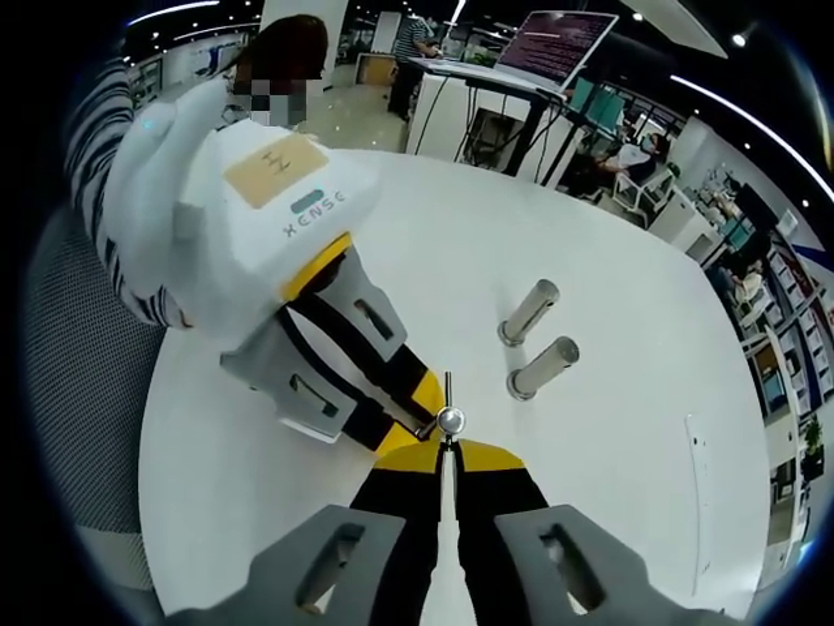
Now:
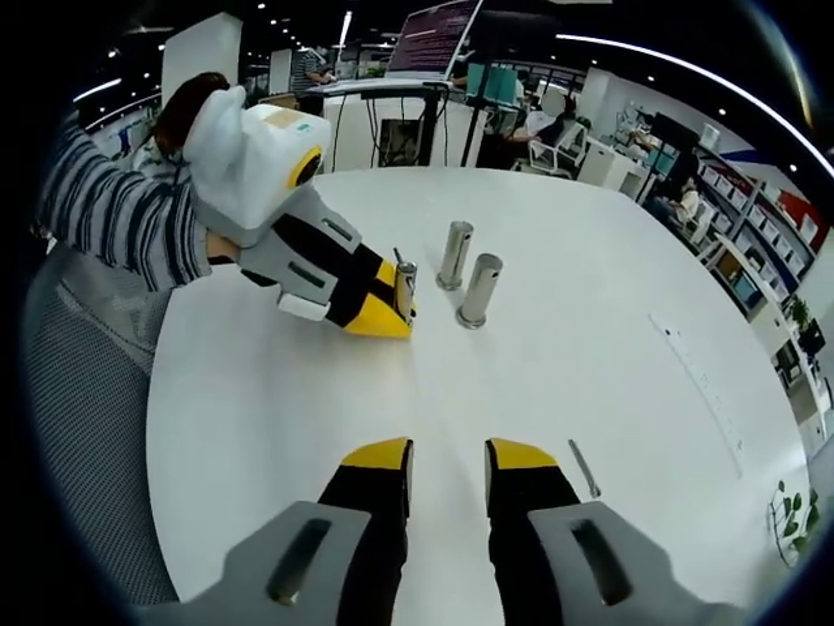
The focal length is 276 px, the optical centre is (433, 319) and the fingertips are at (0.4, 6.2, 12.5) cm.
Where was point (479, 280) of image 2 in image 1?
[546, 357]
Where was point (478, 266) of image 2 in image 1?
[553, 348]
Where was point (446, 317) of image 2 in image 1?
[498, 378]
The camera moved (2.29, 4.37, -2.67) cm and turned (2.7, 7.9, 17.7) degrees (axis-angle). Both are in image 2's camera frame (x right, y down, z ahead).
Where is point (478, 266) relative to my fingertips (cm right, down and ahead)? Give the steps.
Match in image 1: (553, 348)
Lens distortion: small
Corrected for the turn = (553, 348) rotated by (-2.7, -7.9, -17.7) degrees = (516, 329)
Disparity in y = 329 − 266 = 63 px
Pixels from centre = 329 − 319 = 10 px
Depth = (focal length × move down − pixels from centre × move ahead) ÷ disparity = (276 × 4.37 − 10 × (-2.67)) ÷ 63 = (1206.12 − (-26.7)) ÷ 63 = 1232.82 ÷ 63 = 19.6 cm
Right of the camera = (x − centre x) × depth ÷ focal length = (478 − 433) × 19.6 ÷ 276 = 3.2 cm
Down from the camera = (y − centre y) × depth ÷ focal length = (266 − 319) × 19.6 ÷ 276 = -3.8 cm
Offset = (right, down, depth) − fingertips = (3.2, -3.8, 19.6) − (0.4, 6.2, 12.5) = (2.8, -10.0, 7.1) cm
Between the fingers? no
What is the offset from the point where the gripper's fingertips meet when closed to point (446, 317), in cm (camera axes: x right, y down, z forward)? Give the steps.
Match in image 1: (498, 378)
Lens distortion: small
Corrected for the turn = (498, 378) rotated by (-2.7, -7.9, -17.7) degrees = (476, 373)
Disparity in y = 373 − 317 = 56 px
Pixels from centre = 373 − 319 = 54 px
Depth = (focal length × move down − pixels from centre × move ahead) ÷ disparity = (276 × 4.37 − 54 × (-2.67)) ÷ 56 = (1206.12 − (-144.18)) ÷ 56 = 1350.3 ÷ 56 = 24.1 cm
Right of the camera = (x − centre x) × depth ÷ focal length = (446 − 433) × 24.1 ÷ 276 = 1.1 cm
Down from the camera = (y − centre y) × depth ÷ focal length = (317 − 319) × 24.1 ÷ 276 = -0.2 cm
Offset = (right, down, depth) − fingertips = (1.1, -0.2, 24.1) − (0.4, 6.2, 12.5) = (0.7, -6.4, 11.6) cm
Between the fingers? no
